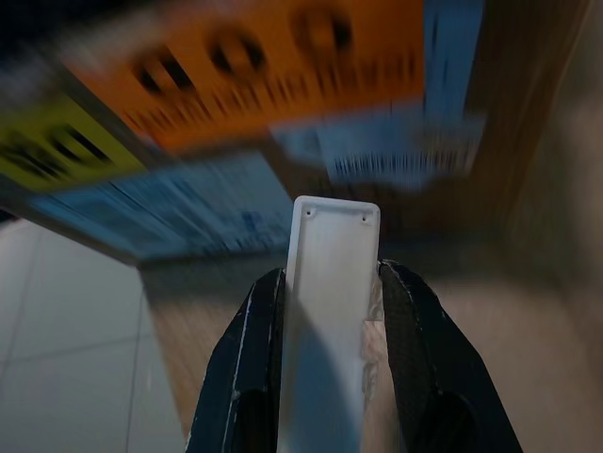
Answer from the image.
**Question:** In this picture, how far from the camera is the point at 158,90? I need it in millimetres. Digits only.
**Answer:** 137

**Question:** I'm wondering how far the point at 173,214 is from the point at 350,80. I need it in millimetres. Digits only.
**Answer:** 135

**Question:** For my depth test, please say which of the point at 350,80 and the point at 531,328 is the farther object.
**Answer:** point at 531,328

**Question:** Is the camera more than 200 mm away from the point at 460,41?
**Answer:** no

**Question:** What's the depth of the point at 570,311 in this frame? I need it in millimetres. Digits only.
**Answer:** 194

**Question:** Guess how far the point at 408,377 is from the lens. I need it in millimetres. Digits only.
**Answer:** 78

